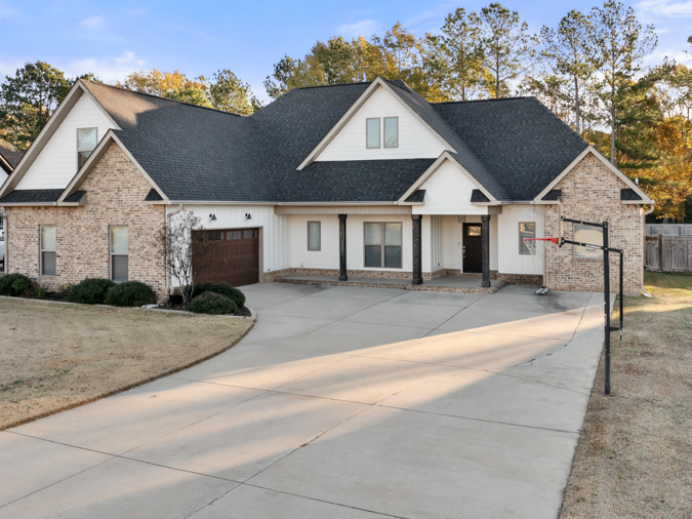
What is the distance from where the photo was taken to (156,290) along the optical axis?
709 inches

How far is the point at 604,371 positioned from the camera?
11147 millimetres

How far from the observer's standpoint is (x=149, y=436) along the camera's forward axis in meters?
7.68

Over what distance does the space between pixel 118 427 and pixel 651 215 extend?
47.3 meters

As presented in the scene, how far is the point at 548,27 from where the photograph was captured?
39453mm

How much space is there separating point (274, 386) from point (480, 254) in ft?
49.9

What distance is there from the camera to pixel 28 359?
11.3m

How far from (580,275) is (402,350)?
424 inches

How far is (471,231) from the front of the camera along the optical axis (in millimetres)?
23660

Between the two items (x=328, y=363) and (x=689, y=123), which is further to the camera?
(x=689, y=123)

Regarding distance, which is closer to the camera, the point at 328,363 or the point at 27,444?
the point at 27,444

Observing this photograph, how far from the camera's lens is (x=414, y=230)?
21.7m

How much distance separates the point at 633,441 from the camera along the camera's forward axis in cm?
787

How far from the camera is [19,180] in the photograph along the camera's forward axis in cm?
2124

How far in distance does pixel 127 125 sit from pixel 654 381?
643 inches

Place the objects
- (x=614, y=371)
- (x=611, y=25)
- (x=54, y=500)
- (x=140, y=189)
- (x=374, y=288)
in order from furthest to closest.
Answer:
(x=611, y=25) > (x=374, y=288) > (x=140, y=189) > (x=614, y=371) > (x=54, y=500)

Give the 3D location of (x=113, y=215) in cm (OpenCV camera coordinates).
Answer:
(-742, -138, 1866)

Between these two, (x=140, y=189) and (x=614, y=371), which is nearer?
(x=614, y=371)

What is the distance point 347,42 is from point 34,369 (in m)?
43.1

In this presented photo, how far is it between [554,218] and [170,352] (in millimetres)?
14241

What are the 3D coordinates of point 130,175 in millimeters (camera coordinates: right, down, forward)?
(-6700, -2595, 18185)

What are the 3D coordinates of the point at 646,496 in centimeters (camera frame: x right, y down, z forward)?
(292, 230, 635)

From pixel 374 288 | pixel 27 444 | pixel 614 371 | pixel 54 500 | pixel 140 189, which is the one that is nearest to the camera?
pixel 54 500
